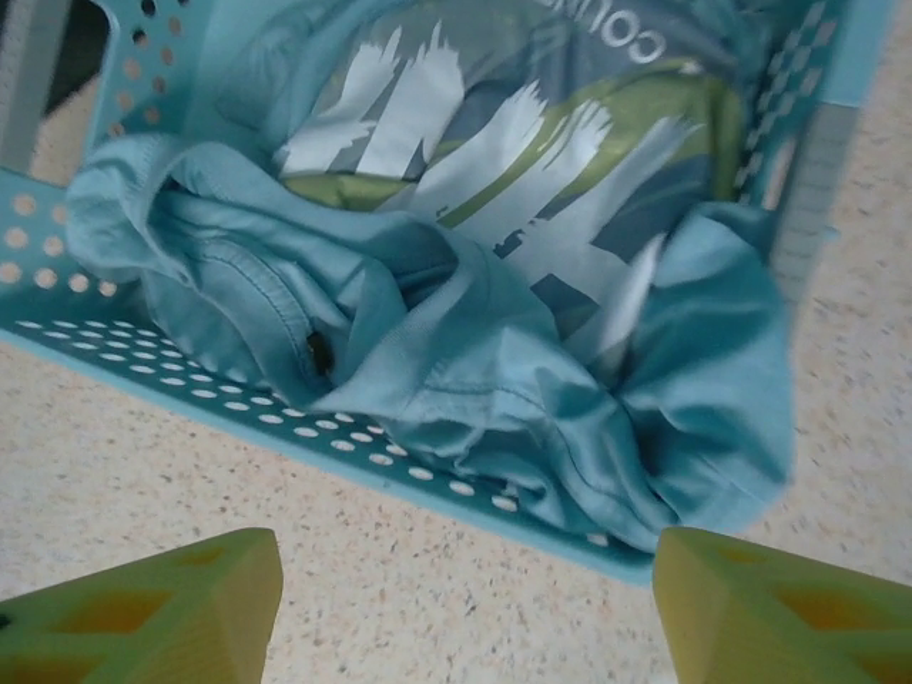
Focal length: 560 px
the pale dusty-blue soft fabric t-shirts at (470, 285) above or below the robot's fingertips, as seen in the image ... above
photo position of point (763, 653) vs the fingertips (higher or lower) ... lower
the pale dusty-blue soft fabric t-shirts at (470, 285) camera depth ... 187 mm
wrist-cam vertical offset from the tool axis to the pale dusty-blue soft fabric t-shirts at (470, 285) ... 8 mm up
